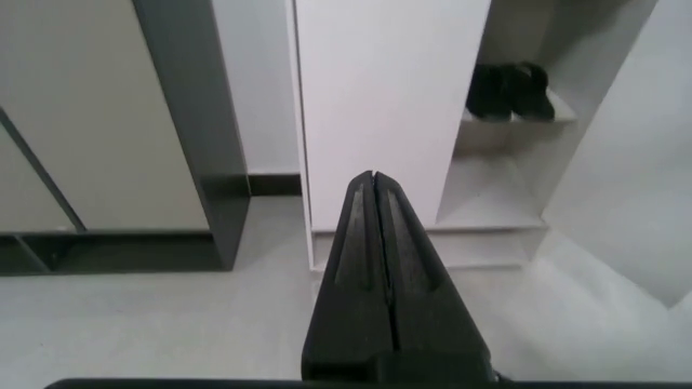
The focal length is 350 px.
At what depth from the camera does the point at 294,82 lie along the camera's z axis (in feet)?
1.451

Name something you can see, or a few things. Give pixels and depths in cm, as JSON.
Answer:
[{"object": "floor", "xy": [162, 313], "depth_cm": 61.4}]

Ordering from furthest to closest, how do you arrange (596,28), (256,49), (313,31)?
(256,49)
(596,28)
(313,31)

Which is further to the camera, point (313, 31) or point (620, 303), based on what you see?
point (620, 303)

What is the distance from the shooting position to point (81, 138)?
1.566 feet

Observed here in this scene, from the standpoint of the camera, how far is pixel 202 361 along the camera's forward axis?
0.554 metres

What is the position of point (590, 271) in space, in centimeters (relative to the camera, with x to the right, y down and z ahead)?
(49.0, 14.5, 69.1)

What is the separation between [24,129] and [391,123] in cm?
49.4

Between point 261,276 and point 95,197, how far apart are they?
0.305m

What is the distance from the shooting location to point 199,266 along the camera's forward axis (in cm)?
66.4

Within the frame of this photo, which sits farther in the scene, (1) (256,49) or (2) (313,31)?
(1) (256,49)

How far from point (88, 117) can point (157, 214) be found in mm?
179

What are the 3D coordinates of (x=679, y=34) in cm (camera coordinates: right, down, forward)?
(38.4, -18.9, 39.9)

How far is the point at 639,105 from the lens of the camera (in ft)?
1.471

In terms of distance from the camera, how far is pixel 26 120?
456 millimetres

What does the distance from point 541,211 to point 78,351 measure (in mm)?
819

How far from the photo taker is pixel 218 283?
26.09 inches

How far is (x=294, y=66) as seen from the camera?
42.9 centimetres
